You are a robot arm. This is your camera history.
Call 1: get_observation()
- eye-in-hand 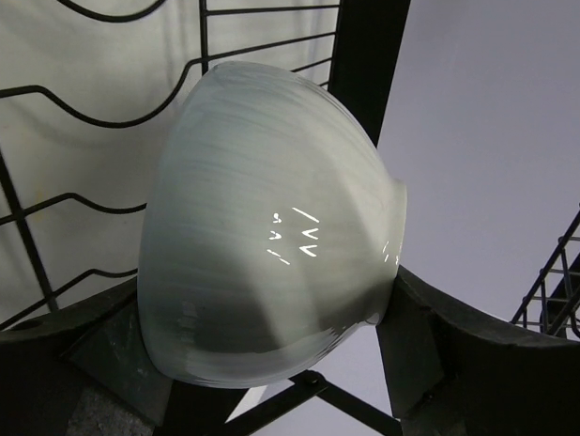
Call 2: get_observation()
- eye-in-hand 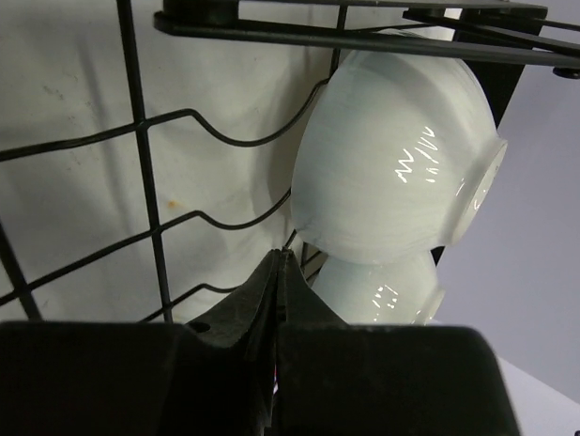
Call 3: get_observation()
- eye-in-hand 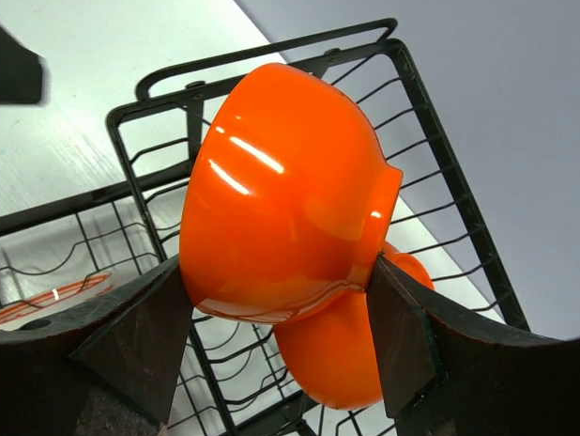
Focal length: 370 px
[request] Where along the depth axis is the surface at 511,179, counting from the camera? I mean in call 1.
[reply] 403 millimetres
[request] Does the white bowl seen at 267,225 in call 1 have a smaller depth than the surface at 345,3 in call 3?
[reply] yes
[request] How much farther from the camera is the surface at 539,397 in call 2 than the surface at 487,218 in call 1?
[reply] 108 millimetres
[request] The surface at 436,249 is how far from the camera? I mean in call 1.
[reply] 543 millimetres
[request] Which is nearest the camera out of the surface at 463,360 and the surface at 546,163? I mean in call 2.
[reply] the surface at 463,360
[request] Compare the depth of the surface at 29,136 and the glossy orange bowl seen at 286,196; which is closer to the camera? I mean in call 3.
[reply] the glossy orange bowl seen at 286,196
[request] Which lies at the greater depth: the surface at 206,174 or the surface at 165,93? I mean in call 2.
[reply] the surface at 206,174
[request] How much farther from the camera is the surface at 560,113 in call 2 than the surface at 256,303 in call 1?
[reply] 224 millimetres
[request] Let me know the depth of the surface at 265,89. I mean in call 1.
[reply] 99 millimetres
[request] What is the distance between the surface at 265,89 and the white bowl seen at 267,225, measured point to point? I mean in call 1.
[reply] 37 millimetres
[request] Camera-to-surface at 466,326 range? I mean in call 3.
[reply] 75 millimetres
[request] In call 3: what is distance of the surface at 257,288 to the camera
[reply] 120 millimetres
